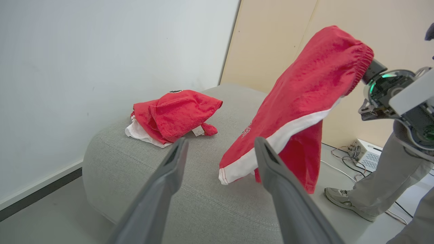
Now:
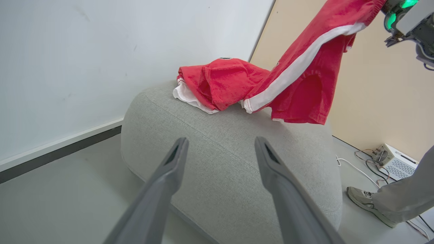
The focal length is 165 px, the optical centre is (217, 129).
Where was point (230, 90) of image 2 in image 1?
[178, 123]
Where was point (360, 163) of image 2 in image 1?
[338, 161]
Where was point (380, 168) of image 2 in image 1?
[356, 163]
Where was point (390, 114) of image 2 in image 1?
[356, 111]
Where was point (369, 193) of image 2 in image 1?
[345, 191]
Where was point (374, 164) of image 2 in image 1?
[351, 160]
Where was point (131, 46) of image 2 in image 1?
[89, 86]
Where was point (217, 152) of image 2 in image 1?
hidden
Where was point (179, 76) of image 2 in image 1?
[133, 113]
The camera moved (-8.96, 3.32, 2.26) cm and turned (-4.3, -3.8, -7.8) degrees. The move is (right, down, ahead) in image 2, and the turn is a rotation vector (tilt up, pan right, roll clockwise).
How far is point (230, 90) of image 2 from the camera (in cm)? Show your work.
In image 1: (178, 123)
Lens distortion: small
With the camera's turn undone = (178, 123) rotated by (4.3, 3.8, 7.8) degrees = (191, 106)
Parallax in x = 191 − 230 = -39 px
Pixels from centre = 191 − 217 = -26 px
Depth = (focal length × move right − pixels from centre × move ahead) ÷ parallax = (165 × (-8.96) − (-26) × 2.26) ÷ (-39) = (-1478.4 − (-58.76)) ÷ (-39) = -1419.64 ÷ (-39) = 36.4 cm
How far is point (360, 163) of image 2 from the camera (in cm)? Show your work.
In image 1: (338, 161)
Lens distortion: too large to triangulate
Estimated depth ≈ 116.8 cm
